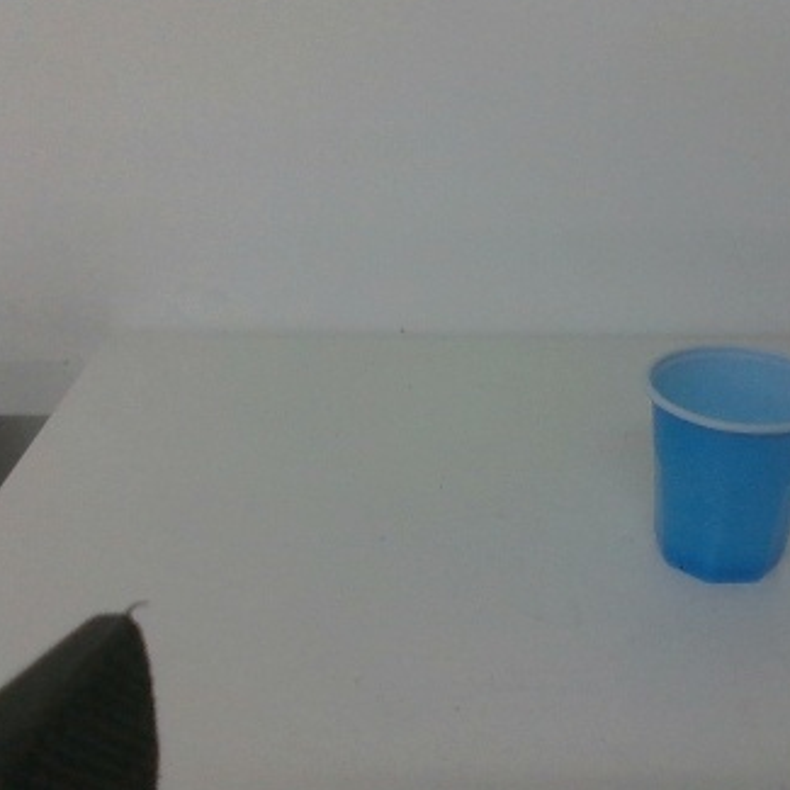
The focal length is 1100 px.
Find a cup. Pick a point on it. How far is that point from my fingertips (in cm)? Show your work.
Where the fingertips would meet: at (498, 671), depth: about 11.9 cm
Cup: at (740, 460), depth: about 39.5 cm
Forward = object depth - fingertip depth = 39.5 - 11.9 = 27.6 cm
Right of the fingertips: about 9.5 cm
Down from the fingertips: about -0.9 cm
Straight-line distance = sqrt(forward^2 + right^2 + down^2) = sqrt(27.6^2 + 9.5^2 + (-0.9)^2) = 29.2 cm
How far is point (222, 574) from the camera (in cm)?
43.3
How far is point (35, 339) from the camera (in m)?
0.659
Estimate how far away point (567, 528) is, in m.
0.460
